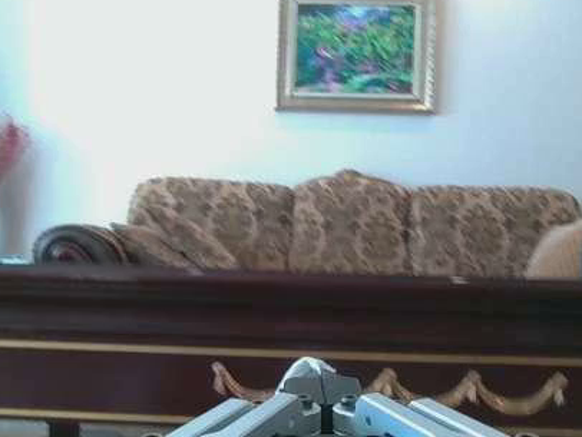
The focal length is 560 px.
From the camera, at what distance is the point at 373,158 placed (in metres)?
2.885

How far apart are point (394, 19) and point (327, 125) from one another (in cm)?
64.4

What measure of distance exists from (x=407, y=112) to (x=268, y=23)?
854mm

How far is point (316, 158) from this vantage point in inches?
114.04

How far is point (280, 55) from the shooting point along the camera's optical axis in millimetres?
2947

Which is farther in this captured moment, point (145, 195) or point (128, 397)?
point (145, 195)

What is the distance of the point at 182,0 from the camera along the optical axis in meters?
3.011

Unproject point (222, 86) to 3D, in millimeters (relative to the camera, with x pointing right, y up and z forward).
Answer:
(-352, 678, 2953)

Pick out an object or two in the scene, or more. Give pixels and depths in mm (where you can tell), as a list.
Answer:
- table (56,325): 735 mm
- white paper (300,370)

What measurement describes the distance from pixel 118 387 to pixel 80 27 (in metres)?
2.733

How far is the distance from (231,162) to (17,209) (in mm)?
1135

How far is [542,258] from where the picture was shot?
2272mm

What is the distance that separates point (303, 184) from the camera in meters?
2.667

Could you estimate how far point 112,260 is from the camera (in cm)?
194.7

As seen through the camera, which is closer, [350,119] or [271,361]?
[271,361]

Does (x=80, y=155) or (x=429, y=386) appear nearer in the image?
(x=429, y=386)

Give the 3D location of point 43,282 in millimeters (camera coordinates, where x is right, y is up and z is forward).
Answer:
(-319, -83, 719)

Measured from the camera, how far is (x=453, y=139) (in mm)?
2879
